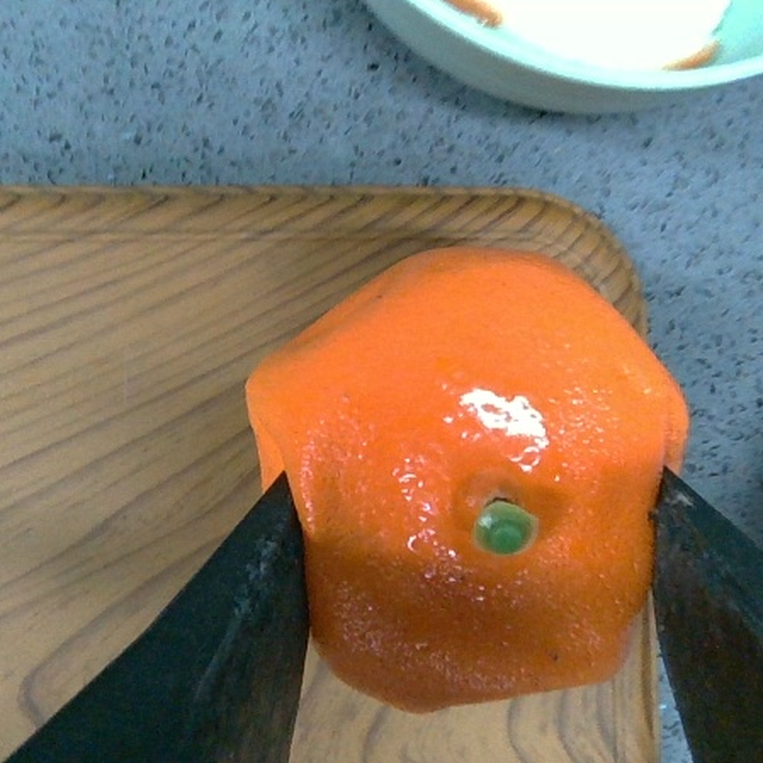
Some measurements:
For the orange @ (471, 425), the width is 55 mm.
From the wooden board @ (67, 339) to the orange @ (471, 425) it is 104 mm.
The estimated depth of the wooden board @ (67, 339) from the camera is 147 mm.
